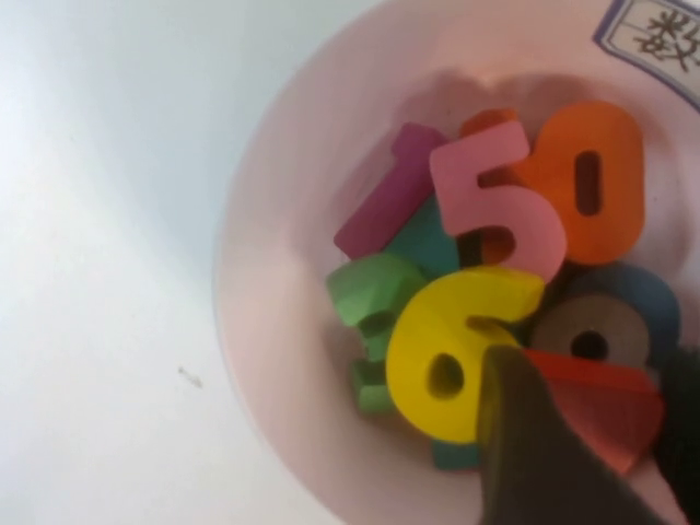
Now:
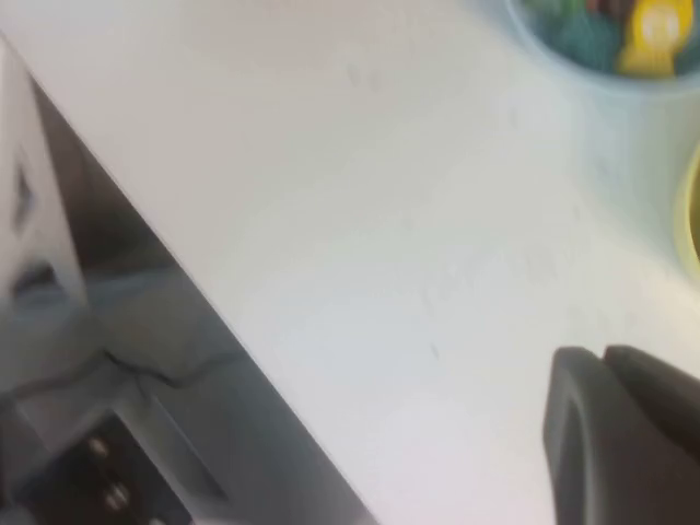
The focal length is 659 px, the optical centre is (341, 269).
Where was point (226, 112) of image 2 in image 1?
out of view
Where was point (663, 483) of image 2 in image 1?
on the gripper
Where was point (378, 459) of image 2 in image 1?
out of view
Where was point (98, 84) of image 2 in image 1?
out of view
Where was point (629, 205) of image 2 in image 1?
out of view
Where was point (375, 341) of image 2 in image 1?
out of view
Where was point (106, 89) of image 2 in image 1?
out of view
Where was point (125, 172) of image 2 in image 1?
out of view
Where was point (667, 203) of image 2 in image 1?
out of view
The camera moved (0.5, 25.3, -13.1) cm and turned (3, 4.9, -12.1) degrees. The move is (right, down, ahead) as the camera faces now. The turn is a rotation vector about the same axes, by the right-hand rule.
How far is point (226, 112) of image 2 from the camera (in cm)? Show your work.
Match in image 1: out of view, so can't triangulate
Depth by eye ≈ 31.7 cm
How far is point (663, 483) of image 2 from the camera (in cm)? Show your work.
Match in image 1: it moves with the camera, so can't triangulate
Depth by eye ≈ 7.1 cm
